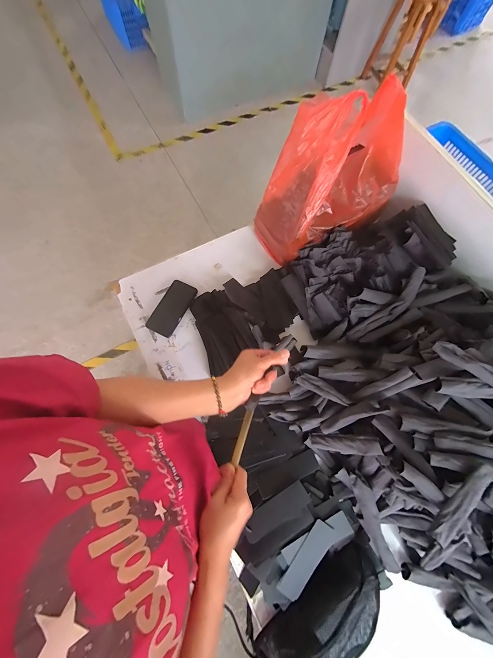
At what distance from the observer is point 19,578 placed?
15.9 centimetres

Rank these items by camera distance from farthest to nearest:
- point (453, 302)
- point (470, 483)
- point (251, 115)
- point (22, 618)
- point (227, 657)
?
point (251, 115) > point (227, 657) > point (453, 302) > point (470, 483) > point (22, 618)

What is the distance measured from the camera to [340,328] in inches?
26.83

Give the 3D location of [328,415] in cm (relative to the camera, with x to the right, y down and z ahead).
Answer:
(19.3, 20.5, 60.0)

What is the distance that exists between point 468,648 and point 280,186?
46.66 inches

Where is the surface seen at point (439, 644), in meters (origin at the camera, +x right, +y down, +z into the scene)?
(0.467, 0.763, 0.615)

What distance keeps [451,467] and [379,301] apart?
0.367 metres

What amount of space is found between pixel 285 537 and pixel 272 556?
4.6cm

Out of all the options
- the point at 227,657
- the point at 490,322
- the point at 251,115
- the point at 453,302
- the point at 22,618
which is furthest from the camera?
the point at 251,115

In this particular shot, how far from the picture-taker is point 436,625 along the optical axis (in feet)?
2.089

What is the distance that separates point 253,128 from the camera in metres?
1.987

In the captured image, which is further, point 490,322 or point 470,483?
point 490,322

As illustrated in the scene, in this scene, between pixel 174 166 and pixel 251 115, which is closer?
pixel 174 166

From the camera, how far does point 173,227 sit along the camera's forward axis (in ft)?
6.045

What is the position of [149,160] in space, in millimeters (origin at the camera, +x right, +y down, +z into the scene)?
(-725, -1263, 1909)

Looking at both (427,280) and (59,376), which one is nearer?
(59,376)

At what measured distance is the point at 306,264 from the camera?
68.2 cm

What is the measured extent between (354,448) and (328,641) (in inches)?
13.54

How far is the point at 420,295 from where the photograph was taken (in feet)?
2.159

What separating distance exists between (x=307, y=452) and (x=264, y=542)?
200mm

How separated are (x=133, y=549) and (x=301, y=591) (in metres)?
0.488

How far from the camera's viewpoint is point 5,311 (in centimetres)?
164.1

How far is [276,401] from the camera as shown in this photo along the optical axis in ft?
2.158
